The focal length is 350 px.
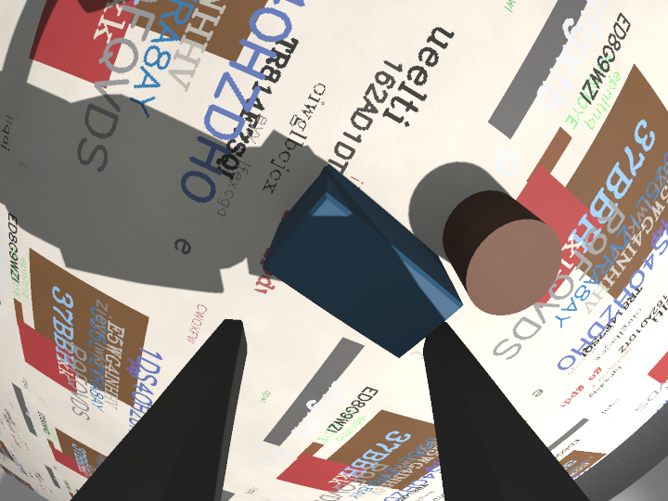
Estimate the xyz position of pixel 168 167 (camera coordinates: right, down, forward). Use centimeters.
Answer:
(-6.4, -3.2, 12.1)

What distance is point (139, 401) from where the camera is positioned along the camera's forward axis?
0.617 ft

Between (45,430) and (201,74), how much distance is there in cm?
37.0

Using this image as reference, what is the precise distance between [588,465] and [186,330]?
407mm

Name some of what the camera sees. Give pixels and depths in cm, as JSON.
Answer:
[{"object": "block", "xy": [361, 265], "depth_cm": 9.8}, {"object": "cylinder", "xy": [501, 252], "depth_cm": 10.3}]

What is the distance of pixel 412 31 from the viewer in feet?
0.323

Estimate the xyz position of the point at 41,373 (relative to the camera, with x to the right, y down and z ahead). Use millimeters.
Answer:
(-224, 94, 186)

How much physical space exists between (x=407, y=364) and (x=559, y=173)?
114mm

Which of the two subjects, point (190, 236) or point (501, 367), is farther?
point (501, 367)

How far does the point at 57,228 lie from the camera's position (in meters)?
0.132

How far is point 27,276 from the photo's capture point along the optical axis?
146mm

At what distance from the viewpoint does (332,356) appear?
0.162 meters

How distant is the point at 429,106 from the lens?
110 millimetres

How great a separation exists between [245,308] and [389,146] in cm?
9.2

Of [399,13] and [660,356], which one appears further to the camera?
[660,356]

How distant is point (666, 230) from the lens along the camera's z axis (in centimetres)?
12.9

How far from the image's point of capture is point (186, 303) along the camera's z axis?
0.150 meters

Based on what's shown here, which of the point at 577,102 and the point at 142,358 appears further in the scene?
the point at 142,358
